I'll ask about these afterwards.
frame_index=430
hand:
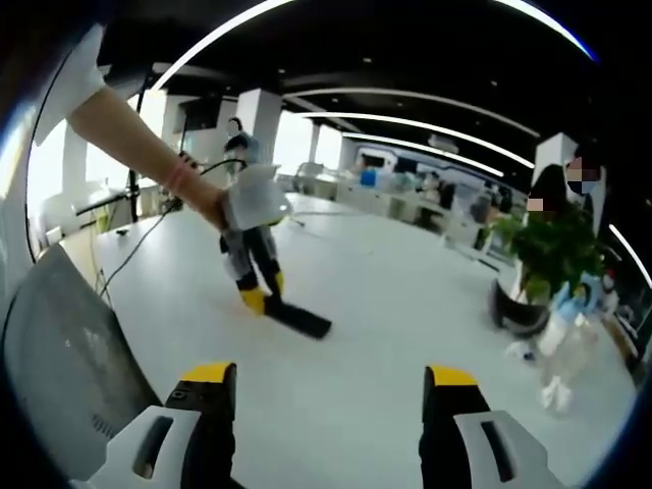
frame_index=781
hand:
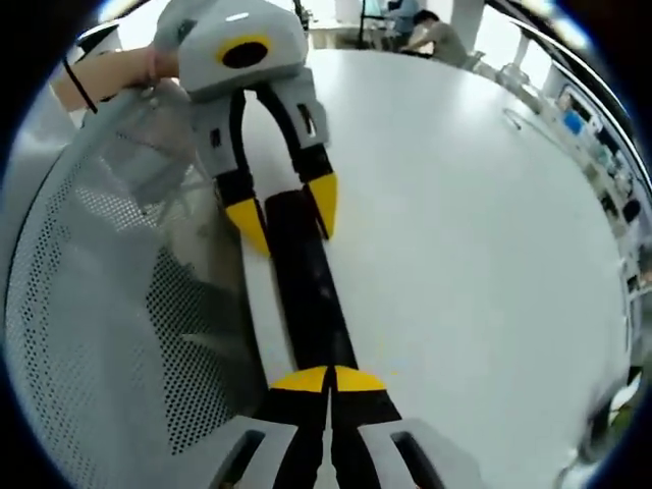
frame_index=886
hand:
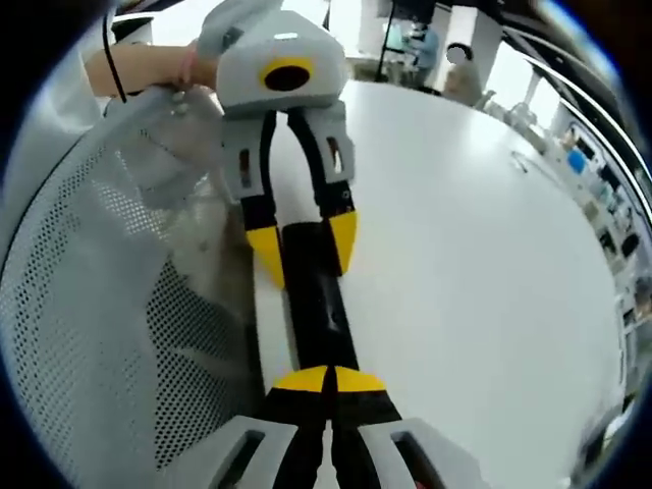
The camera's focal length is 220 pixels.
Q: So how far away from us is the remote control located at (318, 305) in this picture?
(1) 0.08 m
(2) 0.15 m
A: 2
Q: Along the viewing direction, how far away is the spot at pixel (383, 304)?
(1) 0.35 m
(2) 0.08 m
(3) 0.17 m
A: 3
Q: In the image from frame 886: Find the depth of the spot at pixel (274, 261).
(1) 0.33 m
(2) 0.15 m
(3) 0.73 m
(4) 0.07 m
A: 2
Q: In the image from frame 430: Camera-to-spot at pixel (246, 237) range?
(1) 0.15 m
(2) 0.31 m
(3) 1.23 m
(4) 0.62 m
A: 2
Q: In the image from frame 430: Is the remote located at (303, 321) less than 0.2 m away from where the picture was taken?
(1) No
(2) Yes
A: 1
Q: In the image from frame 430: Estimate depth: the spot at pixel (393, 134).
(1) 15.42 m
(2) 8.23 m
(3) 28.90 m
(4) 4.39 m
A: 4
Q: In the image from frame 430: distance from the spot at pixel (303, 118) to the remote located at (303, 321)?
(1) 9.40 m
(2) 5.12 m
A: 2
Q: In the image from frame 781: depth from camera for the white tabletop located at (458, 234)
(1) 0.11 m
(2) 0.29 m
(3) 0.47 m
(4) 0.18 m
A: 4
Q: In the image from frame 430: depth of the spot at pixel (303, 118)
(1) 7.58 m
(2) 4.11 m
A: 2
